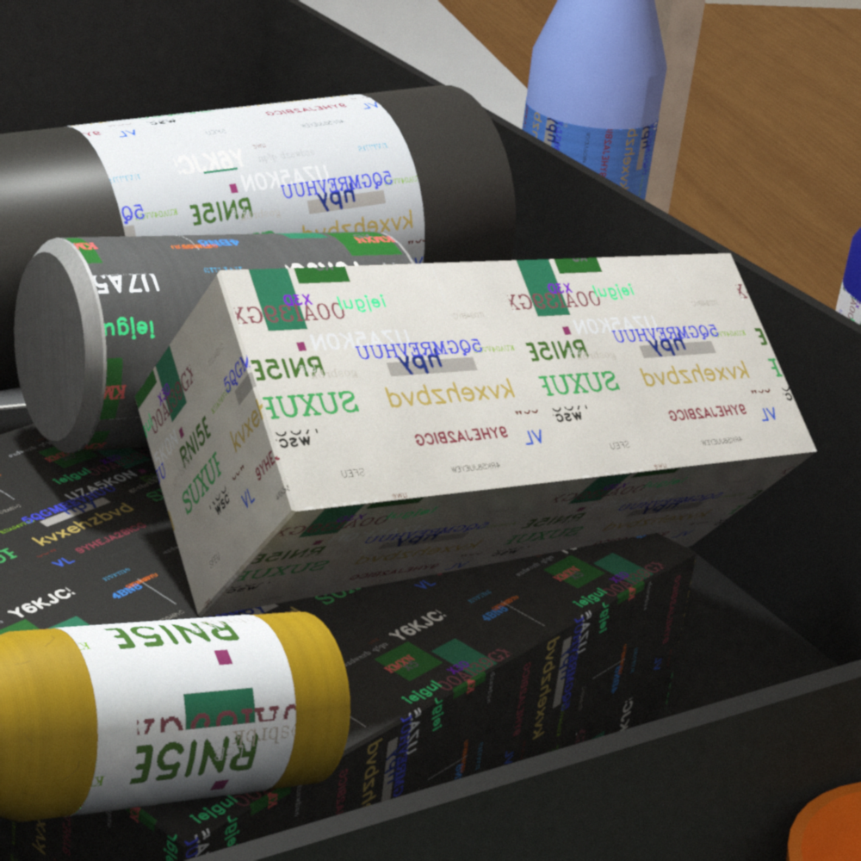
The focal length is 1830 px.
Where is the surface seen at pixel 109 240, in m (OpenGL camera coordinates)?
(-0.098, 0.058, -0.559)

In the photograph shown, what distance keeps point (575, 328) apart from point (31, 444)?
18.4cm

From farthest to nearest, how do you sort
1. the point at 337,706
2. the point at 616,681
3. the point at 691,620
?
the point at 691,620
the point at 616,681
the point at 337,706

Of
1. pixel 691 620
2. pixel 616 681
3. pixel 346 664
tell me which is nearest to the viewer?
pixel 346 664

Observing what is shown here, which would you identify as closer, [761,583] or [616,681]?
[616,681]

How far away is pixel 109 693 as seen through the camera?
0.401 meters

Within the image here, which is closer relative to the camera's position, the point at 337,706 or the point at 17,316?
the point at 337,706

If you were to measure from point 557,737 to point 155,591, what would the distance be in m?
0.130

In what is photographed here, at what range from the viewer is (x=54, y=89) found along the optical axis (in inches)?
35.35

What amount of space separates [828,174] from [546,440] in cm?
381.2

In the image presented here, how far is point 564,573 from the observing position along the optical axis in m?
0.557

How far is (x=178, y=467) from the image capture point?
518 millimetres

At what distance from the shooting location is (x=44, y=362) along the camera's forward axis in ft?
1.850

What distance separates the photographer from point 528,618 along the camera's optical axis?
1.748 feet

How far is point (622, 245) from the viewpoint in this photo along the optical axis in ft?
2.328

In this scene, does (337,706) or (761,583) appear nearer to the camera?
(337,706)

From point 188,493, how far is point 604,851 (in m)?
0.172

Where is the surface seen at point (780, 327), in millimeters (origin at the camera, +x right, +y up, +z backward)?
(122, 36, -639)

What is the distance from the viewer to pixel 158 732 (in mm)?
406

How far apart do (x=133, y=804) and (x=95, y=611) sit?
0.107 metres

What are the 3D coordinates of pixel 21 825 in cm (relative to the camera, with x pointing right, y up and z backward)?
(-10.7, -10.4, -48.0)

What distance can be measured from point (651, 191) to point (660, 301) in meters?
2.960

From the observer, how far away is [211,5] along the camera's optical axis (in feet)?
3.024
